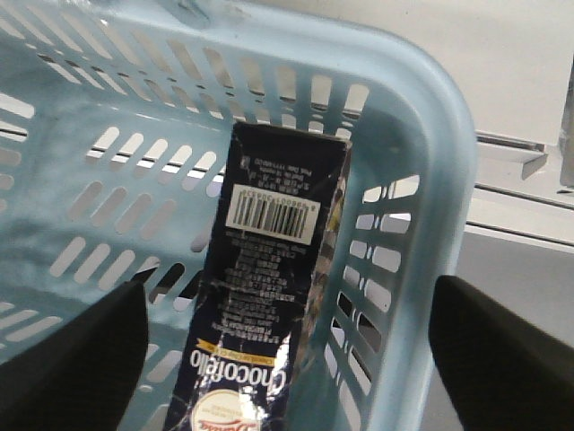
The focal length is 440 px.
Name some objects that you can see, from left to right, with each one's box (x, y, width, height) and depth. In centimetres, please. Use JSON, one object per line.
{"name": "light blue plastic basket", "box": [0, 0, 475, 431], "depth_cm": 31.8}
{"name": "black chocolate box", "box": [163, 123, 188, 308], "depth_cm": 15.0}

